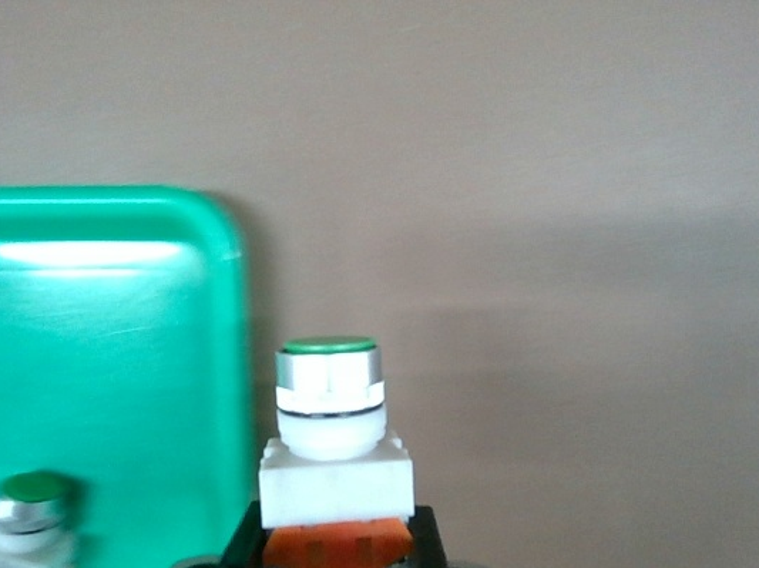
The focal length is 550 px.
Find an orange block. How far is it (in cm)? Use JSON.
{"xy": [339, 558], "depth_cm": 13.2}
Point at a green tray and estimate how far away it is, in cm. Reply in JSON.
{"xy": [80, 312], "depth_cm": 24.8}
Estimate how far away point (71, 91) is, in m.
0.229
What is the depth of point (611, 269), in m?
0.247
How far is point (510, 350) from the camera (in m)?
0.254
